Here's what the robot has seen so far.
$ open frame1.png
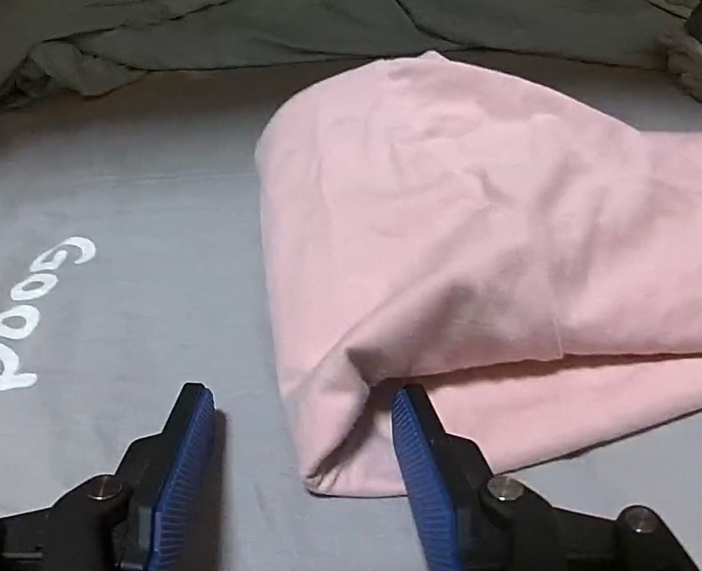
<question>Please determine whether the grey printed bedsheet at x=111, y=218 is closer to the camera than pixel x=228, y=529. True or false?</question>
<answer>false</answer>
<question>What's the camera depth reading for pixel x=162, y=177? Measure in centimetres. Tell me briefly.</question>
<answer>Looking through the camera, pixel x=162, y=177 is about 25.6 centimetres away.</answer>
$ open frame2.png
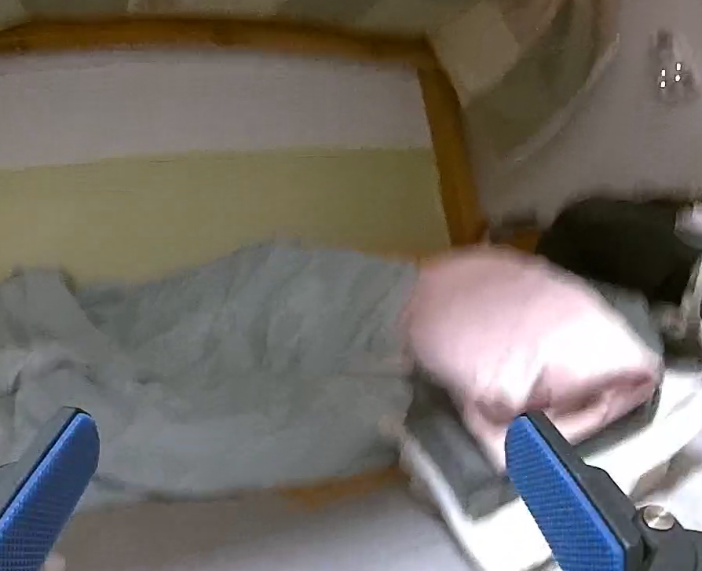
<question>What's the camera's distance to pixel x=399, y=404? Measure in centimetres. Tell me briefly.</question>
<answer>The photo places pixel x=399, y=404 at a depth of 50.1 centimetres.</answer>
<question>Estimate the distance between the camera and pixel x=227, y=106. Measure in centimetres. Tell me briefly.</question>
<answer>The z-distance from the camera to pixel x=227, y=106 is 109.1 centimetres.</answer>
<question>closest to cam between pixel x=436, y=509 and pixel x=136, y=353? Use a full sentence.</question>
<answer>When pixel x=436, y=509 and pixel x=136, y=353 are compared by distance to the camera, the closer is pixel x=436, y=509.</answer>
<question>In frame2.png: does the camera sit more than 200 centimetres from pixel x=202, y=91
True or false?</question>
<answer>false</answer>
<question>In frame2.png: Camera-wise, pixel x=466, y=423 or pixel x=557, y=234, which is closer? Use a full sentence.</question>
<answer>In the comparison between pixel x=466, y=423 and pixel x=557, y=234, the closer to the camera is pixel x=466, y=423.</answer>
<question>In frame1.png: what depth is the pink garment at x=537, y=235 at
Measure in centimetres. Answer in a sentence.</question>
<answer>The distance between the camera and the pink garment at x=537, y=235 comes out to 12.4 centimetres.</answer>
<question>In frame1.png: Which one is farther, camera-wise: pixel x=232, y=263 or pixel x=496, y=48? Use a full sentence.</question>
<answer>Looking at pixel x=232, y=263 and pixel x=496, y=48, the one further back is pixel x=496, y=48.</answer>
